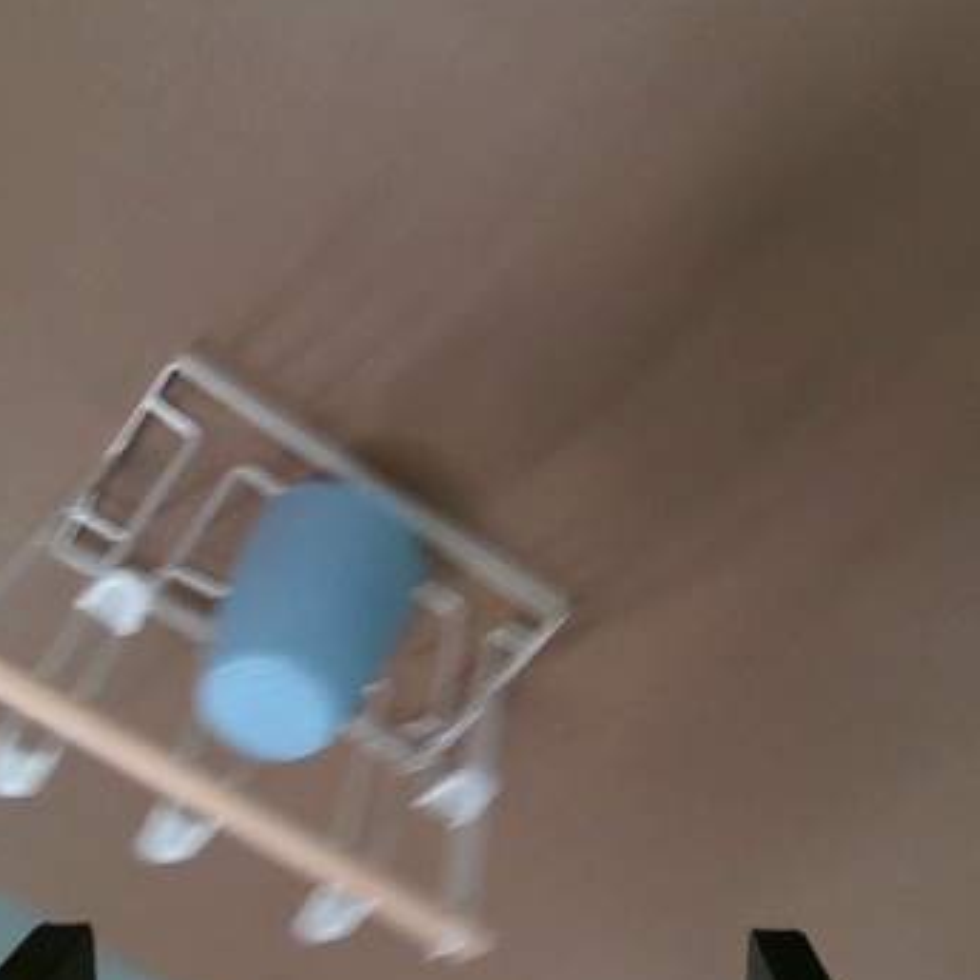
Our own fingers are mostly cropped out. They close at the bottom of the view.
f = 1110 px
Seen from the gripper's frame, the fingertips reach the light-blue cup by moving 59 mm to the left, 16 mm up and 287 mm forward.
